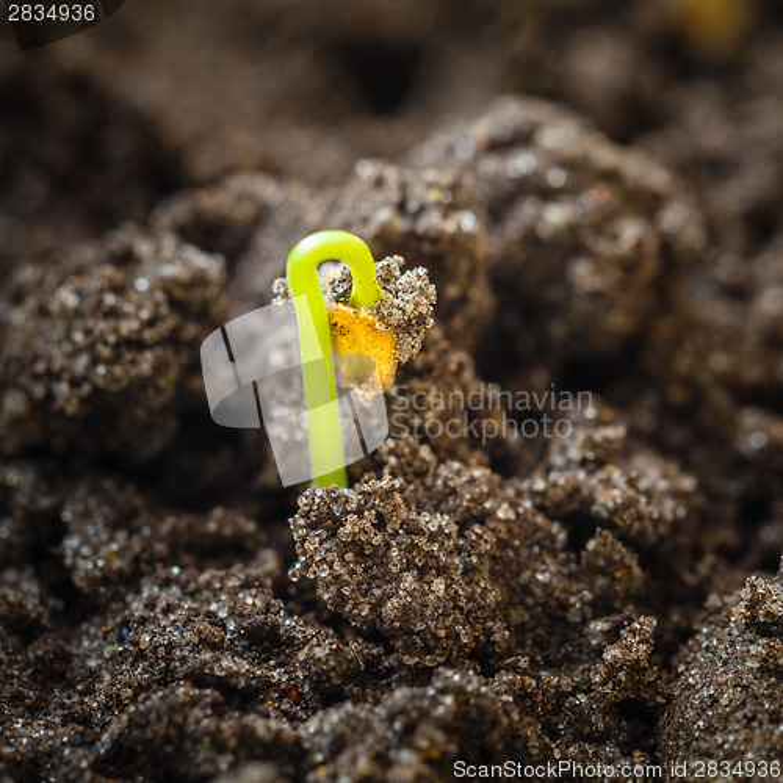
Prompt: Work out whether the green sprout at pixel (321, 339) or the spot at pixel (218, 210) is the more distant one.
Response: The spot at pixel (218, 210).

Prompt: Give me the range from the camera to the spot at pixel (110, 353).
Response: 9.9 centimeters.

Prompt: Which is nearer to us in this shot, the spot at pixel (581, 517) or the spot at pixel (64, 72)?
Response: The spot at pixel (581, 517).

